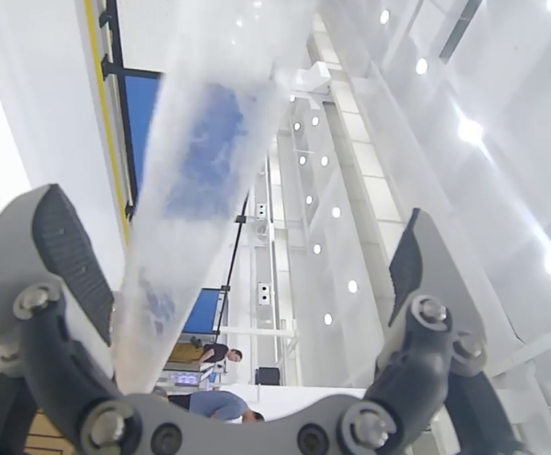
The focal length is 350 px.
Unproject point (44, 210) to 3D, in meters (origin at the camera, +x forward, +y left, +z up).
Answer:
(0.088, 0.063, 0.004)

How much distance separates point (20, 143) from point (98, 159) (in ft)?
3.12

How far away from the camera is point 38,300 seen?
0.07m

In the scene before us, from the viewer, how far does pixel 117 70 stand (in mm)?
2160

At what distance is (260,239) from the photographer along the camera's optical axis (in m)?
7.40

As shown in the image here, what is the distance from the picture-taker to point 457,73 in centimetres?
588.2

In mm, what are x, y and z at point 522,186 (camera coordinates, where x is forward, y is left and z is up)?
(5220, -3566, 603)

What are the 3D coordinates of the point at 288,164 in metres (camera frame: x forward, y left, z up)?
(7.963, -0.307, 1.441)

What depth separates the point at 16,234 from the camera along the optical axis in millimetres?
79

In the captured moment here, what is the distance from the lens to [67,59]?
162.1cm

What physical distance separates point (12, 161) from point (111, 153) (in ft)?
8.04

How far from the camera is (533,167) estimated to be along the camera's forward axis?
5.08 m

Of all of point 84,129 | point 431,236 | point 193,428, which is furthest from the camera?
point 84,129

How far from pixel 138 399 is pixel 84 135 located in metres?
2.32

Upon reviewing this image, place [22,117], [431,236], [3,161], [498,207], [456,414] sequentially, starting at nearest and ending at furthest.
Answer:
1. [456,414]
2. [431,236]
3. [3,161]
4. [22,117]
5. [498,207]

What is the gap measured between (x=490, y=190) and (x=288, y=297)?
4144mm

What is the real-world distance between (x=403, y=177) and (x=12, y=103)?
246.27 inches

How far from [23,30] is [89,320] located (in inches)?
67.71

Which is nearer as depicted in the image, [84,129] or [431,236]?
[431,236]

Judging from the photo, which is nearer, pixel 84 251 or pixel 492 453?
pixel 492 453

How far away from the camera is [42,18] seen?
1345 mm

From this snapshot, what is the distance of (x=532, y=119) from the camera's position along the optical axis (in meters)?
5.00

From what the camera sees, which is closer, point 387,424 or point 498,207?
point 387,424
